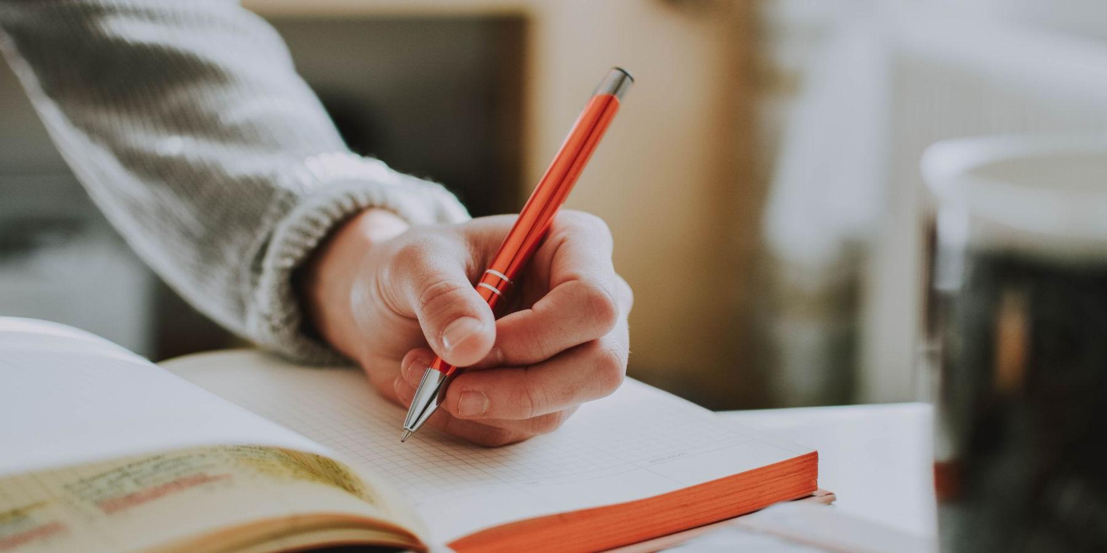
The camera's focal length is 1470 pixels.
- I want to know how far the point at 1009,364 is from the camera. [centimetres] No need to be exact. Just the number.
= 30
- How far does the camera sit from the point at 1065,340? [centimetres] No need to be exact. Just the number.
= 29
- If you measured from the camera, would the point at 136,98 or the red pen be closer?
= red pen
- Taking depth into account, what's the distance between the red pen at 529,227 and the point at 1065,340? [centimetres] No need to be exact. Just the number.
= 19
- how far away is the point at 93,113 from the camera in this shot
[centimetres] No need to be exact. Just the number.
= 60
